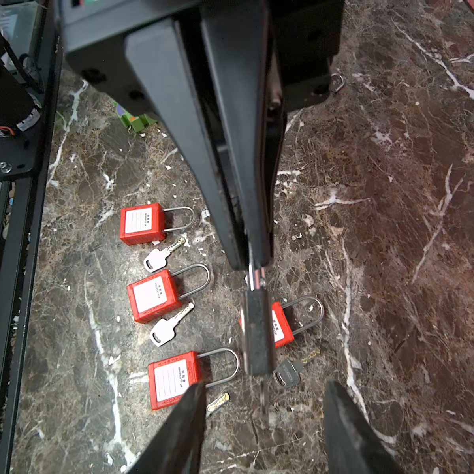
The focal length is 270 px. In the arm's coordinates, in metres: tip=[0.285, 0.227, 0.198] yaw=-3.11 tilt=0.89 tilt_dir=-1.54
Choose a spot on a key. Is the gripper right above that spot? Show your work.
Key: at (288, 374)
Spot straight below the gripper: (259, 381)
Error right in the picture ≈ 0.028 m
Error up in the picture ≈ 0.005 m
Picture right, in the arm's axes = (cos(yaw), sin(yaw)) = (cos(-3.11), sin(-3.11)) = (-1.000, -0.032)
Picture up, in the arm's axes = (-sin(yaw), cos(yaw)) = (0.032, -1.000)
Move = error right · picture right + error up · picture up = 0.028 · (-1.000, -0.032) + 0.005 · (0.032, -1.000) = (-0.028, -0.006) m
Goal = tip + move = (0.285, 0.227) + (-0.028, -0.006) = (0.257, 0.221) m
Distance to move = √((-0.028)² + (-0.006)²) = 0.029 m
Lined up (within 0.02 m)? 0.029 ≥ 0.02, so no
